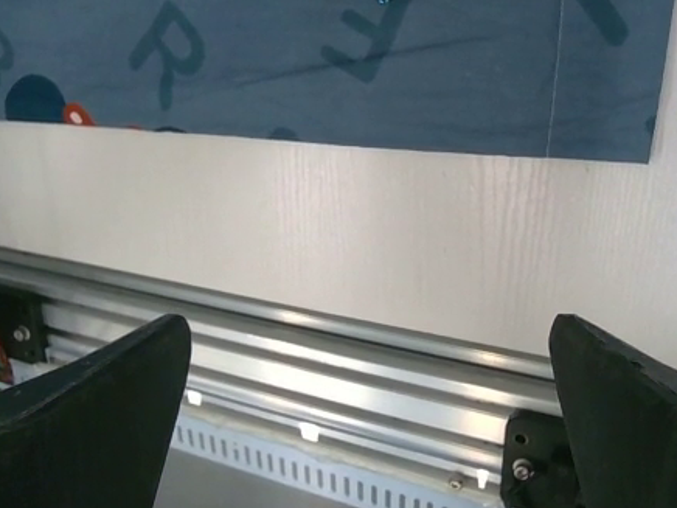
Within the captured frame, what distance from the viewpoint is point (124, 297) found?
0.502 m

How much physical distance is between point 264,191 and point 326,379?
140mm

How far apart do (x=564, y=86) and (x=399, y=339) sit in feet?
0.618

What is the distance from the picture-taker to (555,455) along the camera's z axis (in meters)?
0.365

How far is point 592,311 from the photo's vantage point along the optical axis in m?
0.332

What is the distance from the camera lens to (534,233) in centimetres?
33.1

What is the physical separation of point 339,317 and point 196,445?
197mm

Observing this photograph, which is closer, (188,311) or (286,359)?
(286,359)

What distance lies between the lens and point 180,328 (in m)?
0.145

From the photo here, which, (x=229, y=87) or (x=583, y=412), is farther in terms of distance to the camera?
(x=229, y=87)

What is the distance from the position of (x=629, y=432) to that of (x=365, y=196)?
11.04 inches

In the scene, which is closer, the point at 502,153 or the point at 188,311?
the point at 502,153

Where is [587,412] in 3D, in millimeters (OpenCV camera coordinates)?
(50, 32, 120)

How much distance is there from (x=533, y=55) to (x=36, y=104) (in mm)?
365

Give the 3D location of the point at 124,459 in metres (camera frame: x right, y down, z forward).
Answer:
(-0.039, 0.037, 0.114)

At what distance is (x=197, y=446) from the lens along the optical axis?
20.46 inches

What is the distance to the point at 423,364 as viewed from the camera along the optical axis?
397 mm

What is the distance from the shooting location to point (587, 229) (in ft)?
1.039

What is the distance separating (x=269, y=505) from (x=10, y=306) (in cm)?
28.7

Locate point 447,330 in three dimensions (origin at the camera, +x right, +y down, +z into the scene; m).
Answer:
(0.069, 0.047, 0.379)

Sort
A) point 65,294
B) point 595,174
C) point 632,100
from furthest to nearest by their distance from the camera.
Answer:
point 65,294 → point 595,174 → point 632,100

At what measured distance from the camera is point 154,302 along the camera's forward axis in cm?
48.9

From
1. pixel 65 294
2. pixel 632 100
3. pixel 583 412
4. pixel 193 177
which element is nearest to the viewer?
pixel 583 412
